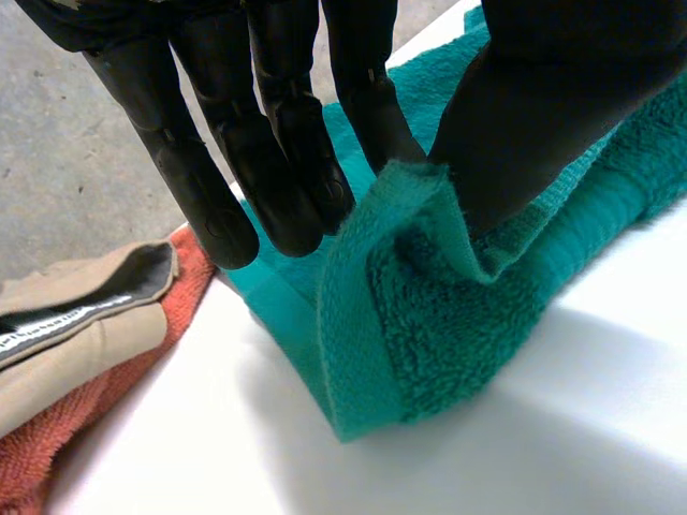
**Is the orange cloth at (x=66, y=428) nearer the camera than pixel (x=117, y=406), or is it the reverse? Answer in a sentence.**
In the comparison between the orange cloth at (x=66, y=428) and pixel (x=117, y=406), the closer to the camera is the orange cloth at (x=66, y=428).

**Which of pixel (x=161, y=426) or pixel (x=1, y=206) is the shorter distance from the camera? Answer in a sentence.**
The nearer to the camera, of pixel (x=161, y=426) and pixel (x=1, y=206), is pixel (x=161, y=426).

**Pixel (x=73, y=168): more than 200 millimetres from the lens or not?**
Yes

